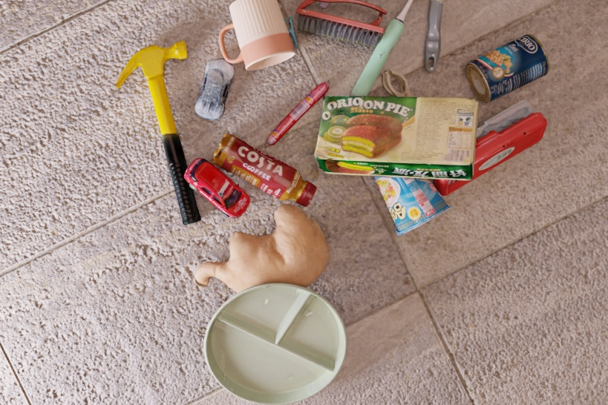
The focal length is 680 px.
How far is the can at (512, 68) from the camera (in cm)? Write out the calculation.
Edge pixels: (469, 85), (544, 50)
Real span parallel to the image plane ≈ 13.5 cm
Span in pixels = √((544 - 469)² + (85 - 50)²) = 83 px
Depth = focal length · real span / span in pixels = 680 · 13.5 / 83 = 110.6 cm
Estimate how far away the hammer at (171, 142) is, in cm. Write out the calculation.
Edge pixels: (171, 46), (184, 224)
Real span parallel to the image plane ≈ 29.5 cm
Span in pixels = √((184 - 171)² + (224 - 46)²) = 178 px
Depth = focal length · real span / span in pixels = 680 · 29.5 / 178 = 112.7 cm
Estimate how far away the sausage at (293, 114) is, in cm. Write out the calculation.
Edge pixels: (328, 82), (266, 145)
Real span parallel to the image plane ≈ 14.7 cm
Span in pixels = √((328 - 266)² + (145 - 82)²) = 88 px
Depth = focal length · real span / span in pixels = 680 · 14.7 / 88 = 113.6 cm
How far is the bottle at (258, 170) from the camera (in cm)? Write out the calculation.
Edge pixels: (217, 146), (313, 197)
Real span parallel to the image plane ≈ 17.7 cm
Span in pixels = √((313 - 217)² + (197 - 146)²) = 109 px
Depth = focal length · real span / span in pixels = 680 · 17.7 / 109 = 110.4 cm
